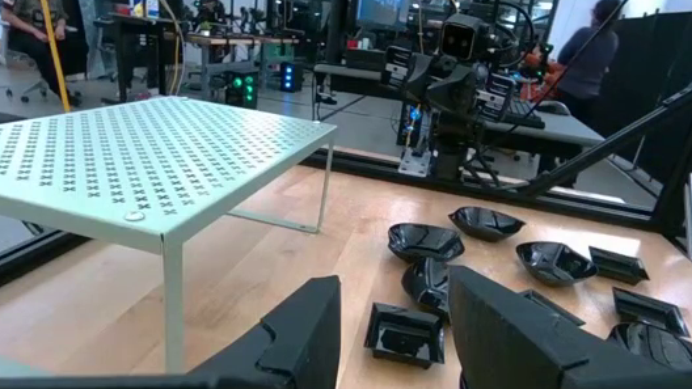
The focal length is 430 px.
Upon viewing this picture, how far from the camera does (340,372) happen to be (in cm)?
31.5

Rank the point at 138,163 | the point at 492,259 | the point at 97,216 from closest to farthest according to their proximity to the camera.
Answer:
the point at 97,216, the point at 138,163, the point at 492,259

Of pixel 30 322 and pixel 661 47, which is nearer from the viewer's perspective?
pixel 30 322

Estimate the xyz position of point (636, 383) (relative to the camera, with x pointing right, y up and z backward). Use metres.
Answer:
(0.031, -0.020, -0.043)

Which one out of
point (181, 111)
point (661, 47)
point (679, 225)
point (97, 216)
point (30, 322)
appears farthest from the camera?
point (661, 47)

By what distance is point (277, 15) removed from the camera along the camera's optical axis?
13.925 feet

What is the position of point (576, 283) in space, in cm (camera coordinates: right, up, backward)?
(26.8, -10.4, -48.6)

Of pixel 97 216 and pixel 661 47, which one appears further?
pixel 661 47

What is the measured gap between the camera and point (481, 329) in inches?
3.23

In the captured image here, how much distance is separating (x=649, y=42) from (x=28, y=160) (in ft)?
12.40

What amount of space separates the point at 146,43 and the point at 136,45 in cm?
7.5

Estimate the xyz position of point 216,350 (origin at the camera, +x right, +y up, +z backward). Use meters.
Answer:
(-0.099, -0.120, -0.322)

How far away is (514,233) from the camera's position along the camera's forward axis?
1.961 ft

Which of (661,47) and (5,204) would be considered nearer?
(5,204)

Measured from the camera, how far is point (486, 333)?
8.0 cm

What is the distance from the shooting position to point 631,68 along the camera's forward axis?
10.262 ft

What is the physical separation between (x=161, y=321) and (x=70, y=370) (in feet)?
0.23

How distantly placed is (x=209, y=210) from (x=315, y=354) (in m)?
0.18

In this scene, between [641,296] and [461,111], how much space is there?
0.29 meters

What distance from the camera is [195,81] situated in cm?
413.3

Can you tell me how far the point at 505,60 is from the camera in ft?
1.86

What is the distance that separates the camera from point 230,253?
46.1 cm

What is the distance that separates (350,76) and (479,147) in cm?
55.4
